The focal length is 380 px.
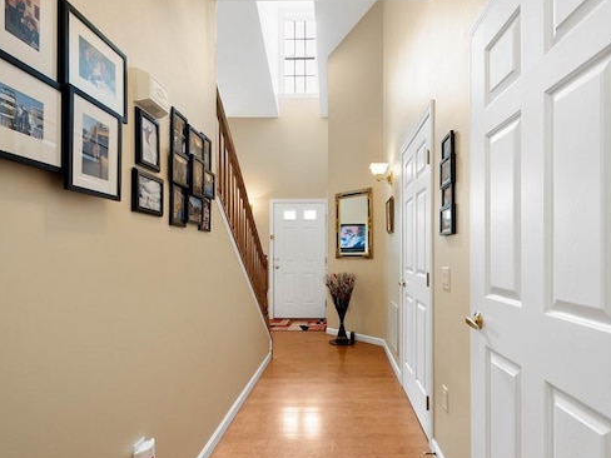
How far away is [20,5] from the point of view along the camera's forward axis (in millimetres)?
975

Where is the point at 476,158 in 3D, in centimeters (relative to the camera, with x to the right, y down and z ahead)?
(68, -28, 147)

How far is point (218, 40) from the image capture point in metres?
5.14

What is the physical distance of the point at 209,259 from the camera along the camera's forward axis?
2325mm

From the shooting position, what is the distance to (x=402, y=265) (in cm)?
337

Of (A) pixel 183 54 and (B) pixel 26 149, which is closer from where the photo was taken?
(B) pixel 26 149

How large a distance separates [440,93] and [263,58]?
4.09m

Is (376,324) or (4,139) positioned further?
(376,324)

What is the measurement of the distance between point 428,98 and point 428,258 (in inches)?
40.0

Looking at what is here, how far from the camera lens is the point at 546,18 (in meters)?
0.97

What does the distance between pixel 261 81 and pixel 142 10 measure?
4573 mm

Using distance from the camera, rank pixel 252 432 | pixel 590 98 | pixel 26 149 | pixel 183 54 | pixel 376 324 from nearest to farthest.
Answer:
1. pixel 590 98
2. pixel 26 149
3. pixel 183 54
4. pixel 252 432
5. pixel 376 324

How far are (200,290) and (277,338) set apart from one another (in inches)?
124

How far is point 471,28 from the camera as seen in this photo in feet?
5.14

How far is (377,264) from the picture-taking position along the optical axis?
15.7 ft

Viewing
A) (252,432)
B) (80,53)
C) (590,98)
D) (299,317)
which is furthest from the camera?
(299,317)

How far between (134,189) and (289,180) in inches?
204

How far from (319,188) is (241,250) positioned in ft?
11.8

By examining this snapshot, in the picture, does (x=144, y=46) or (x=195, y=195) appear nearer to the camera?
(x=144, y=46)

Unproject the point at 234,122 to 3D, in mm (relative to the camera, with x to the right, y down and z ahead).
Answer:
(-1192, -1836, 6795)

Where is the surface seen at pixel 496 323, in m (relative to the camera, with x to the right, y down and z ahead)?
(0.65, 0.32, 1.25)

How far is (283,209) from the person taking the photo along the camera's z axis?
6.60 metres

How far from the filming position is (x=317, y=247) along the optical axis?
6.46 metres
